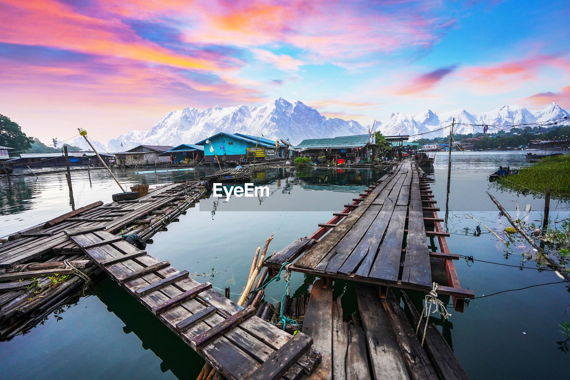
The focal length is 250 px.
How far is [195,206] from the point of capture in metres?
15.6

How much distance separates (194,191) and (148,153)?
40.5 metres

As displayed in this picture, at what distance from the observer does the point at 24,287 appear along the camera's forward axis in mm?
5160

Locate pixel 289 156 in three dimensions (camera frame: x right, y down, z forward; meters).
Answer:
(1.04, -8.30, 60.75)

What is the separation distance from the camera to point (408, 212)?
866cm

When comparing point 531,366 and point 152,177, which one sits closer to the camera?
point 531,366

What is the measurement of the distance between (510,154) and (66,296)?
341 ft

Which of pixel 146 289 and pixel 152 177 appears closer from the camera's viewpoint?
pixel 146 289

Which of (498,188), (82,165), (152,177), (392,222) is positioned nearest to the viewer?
(392,222)

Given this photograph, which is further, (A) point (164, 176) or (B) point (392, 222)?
(A) point (164, 176)

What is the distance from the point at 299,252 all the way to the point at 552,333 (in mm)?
4735

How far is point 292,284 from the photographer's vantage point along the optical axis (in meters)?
6.20

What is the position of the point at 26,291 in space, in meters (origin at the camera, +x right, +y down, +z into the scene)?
(-5.32, 2.08, 5.11)

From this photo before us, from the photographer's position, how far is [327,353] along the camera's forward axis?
303 centimetres

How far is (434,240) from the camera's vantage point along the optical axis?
9508mm

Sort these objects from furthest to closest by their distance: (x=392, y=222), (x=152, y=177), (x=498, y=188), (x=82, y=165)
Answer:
1. (x=82, y=165)
2. (x=152, y=177)
3. (x=498, y=188)
4. (x=392, y=222)

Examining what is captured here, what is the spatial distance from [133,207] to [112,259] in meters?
7.39

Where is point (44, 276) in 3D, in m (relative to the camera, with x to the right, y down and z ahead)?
(-5.41, 1.94, 5.57)

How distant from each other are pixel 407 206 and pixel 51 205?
21.3 meters

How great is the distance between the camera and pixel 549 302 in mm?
5277

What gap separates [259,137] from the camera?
50875mm

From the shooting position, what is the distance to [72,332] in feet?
15.6

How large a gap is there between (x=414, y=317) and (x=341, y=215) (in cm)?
458
